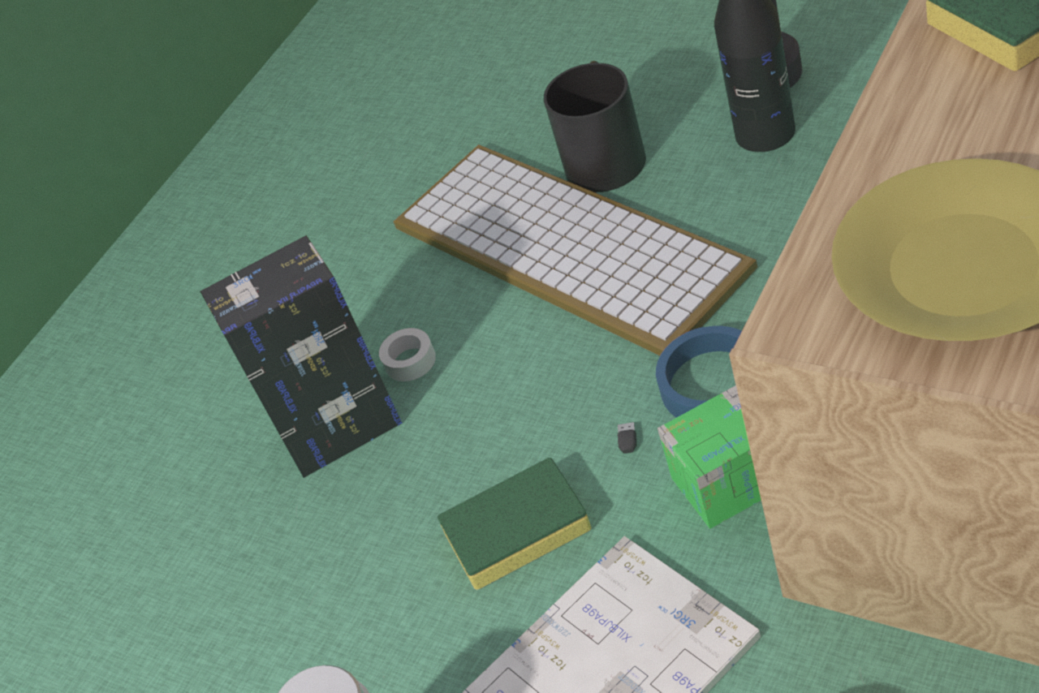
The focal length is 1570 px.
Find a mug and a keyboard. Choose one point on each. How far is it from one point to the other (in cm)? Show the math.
Mug: pixel (599, 136), depth ~ 150.5 cm
Keyboard: pixel (576, 248), depth ~ 148.4 cm
Offset in the image plane ~ 11.1 cm
Depth offset = 150.5 - 148.4 = 2.1 cm
Total distance = sqrt(offset in the image plane**2 + depth offset**2) = sqrt(11.1**2 + 2.1**2) = 11.3 cm
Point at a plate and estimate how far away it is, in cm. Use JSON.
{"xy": [945, 250], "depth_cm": 100.7}
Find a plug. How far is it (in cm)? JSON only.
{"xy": [627, 437], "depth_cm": 132.4}
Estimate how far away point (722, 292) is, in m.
1.405
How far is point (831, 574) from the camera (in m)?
1.137
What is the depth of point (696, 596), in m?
1.200
